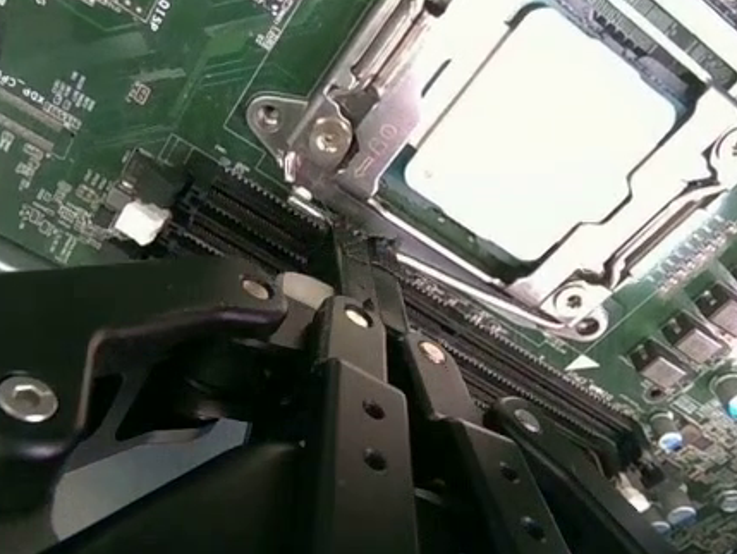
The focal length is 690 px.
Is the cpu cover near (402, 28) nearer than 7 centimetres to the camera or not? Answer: No.
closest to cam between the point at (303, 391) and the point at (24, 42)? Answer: point at (303, 391)
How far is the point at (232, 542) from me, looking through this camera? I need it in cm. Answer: 7
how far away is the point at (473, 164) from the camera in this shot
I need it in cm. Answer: 14
